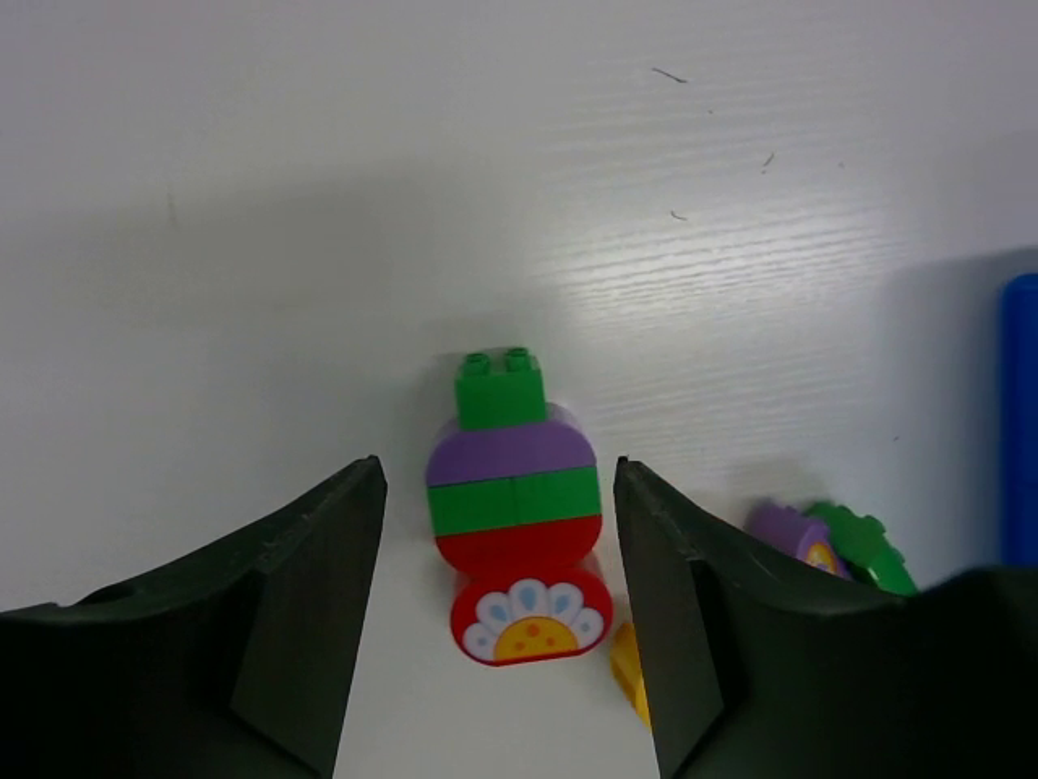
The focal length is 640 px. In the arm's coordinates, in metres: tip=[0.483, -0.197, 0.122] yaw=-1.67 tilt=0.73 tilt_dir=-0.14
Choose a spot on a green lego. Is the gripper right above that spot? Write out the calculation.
Green lego: at (498, 396)
Where the gripper would land: (496, 411)
Error right in the image: about 0.000 m
Error up in the image: about 0.005 m
Image right, in the arm's axes = (cos(yaw), sin(yaw)) = (cos(-1.67), sin(-1.67)) = (-0.099, -0.995)
Image up, in the arm's axes = (-sin(yaw), cos(yaw)) = (0.995, -0.099)
Move = error right * image right + error up * image up = 0.000 * (-0.099, -0.995) + 0.005 * (0.995, -0.099) = (0.005, 0.000) m
Target = tip + move = (0.483, -0.197) + (0.005, 0.000) = (0.488, -0.197) m
Distance to move = sqrt(0.005^2 + 0.000^2) = 0.005 m
Lined up (within 0.02 m)? 0.005 < 0.02, so yes
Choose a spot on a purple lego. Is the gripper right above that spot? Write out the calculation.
Purple lego: at (553, 445)
Where the gripper would land: (496, 411)
Error right in the image: about 0.020 m
Error up in the image: about -0.012 m
Image right, in the arm's axes = (cos(yaw), sin(yaw)) = (cos(-1.67), sin(-1.67)) = (-0.099, -0.995)
Image up, in the arm's axes = (-sin(yaw), cos(yaw)) = (0.995, -0.099)
Move = error right * image right + error up * image up = 0.020 * (-0.099, -0.995) + (-0.012) * (0.995, -0.099) = (-0.014, -0.019) m
Target = tip + move = (0.483, -0.197) + (-0.014, -0.019) = (0.469, -0.216) m
Distance to move = sqrt((-0.014)^2 + (-0.019)^2) = 0.024 m
Lined up (within 0.02 m)? 0.024 >= 0.02, so no
